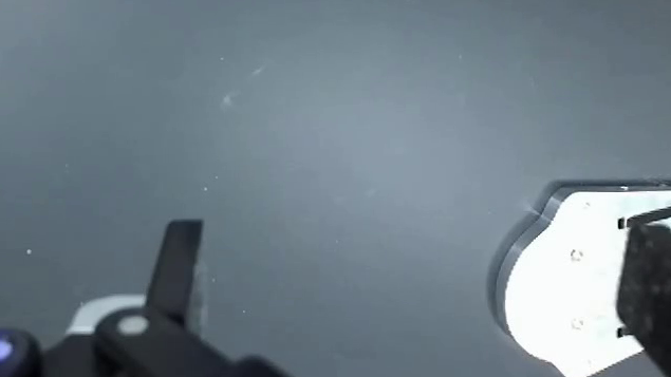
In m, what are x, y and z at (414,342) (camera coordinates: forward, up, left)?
(0.724, -0.141, -0.071)

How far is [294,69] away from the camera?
609 millimetres

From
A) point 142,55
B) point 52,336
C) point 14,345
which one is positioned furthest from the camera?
point 52,336

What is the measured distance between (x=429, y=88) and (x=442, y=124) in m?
0.034

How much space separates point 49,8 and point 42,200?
0.144m

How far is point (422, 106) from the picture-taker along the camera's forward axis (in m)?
0.655

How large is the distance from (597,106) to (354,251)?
254 mm

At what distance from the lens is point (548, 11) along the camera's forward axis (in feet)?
2.188

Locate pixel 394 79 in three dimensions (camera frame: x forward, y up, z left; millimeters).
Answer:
(640, 90, -48)

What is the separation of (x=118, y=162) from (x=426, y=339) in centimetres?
32.8

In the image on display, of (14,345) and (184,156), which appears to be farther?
(184,156)

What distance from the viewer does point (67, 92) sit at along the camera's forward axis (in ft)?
1.831

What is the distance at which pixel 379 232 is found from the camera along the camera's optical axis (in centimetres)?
67.8

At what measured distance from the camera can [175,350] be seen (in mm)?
108

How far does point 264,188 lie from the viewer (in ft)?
2.072

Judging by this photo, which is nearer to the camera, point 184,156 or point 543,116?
point 184,156

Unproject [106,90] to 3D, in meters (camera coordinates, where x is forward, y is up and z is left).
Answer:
(0.567, 0.074, 0.172)

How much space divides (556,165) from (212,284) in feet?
1.066

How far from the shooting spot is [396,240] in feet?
2.253

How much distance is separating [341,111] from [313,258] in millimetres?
129

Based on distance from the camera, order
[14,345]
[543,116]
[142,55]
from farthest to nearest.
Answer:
[543,116] → [142,55] → [14,345]

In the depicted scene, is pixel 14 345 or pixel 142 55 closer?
pixel 14 345

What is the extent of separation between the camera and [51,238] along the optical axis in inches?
23.10
